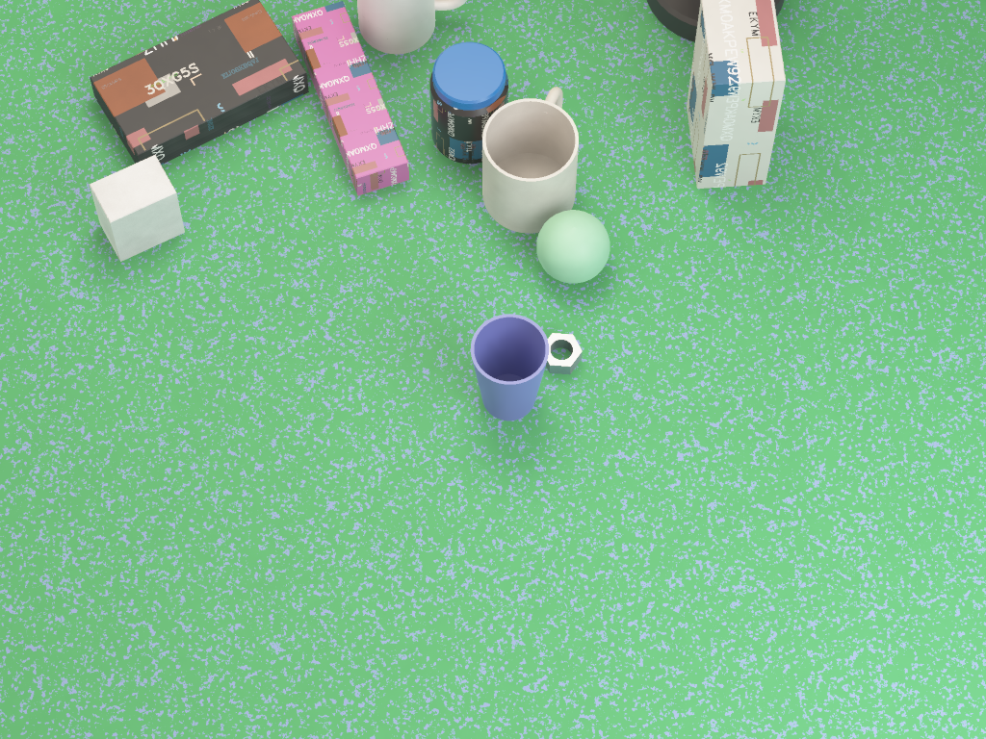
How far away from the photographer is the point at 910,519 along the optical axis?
7.454 ft

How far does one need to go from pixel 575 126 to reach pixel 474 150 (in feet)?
0.371

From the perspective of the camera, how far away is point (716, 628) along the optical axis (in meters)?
2.227

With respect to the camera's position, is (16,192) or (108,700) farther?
(16,192)

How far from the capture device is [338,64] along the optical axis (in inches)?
95.83

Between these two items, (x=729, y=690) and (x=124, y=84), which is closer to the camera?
(x=729, y=690)

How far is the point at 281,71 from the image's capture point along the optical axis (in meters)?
2.427

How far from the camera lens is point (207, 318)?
2.355 meters

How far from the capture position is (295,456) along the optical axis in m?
2.296

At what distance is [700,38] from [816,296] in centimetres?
25.9

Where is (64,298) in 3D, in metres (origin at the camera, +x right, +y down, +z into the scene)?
(-0.390, -0.064, 2.364)

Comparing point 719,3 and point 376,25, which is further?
point 376,25

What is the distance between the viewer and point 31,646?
87.33 inches

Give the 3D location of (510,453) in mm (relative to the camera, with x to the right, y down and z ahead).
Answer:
(16, 75, 2298)

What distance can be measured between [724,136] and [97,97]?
0.591m

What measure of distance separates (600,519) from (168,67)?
595 millimetres

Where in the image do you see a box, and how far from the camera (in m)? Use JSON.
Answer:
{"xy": [138, 208], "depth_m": 2.319}

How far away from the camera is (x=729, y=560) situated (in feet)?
7.397
